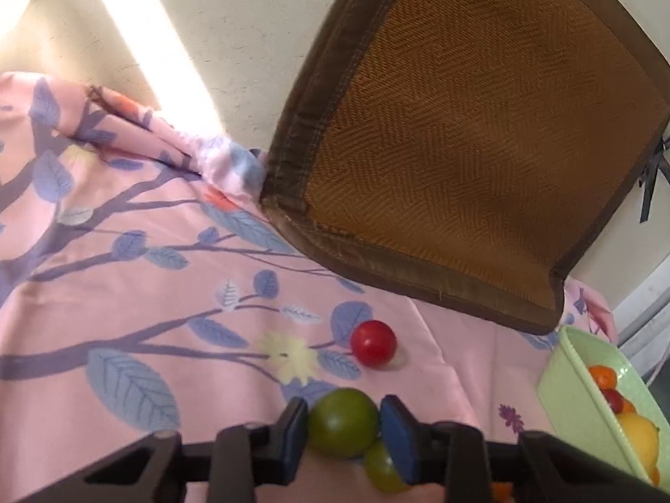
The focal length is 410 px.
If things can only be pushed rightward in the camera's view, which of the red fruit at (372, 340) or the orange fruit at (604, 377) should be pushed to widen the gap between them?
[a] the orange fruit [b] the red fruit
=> [a] the orange fruit
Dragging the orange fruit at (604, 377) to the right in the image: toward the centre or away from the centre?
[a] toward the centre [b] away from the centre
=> [b] away from the centre
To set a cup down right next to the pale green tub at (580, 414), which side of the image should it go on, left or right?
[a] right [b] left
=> [a] right
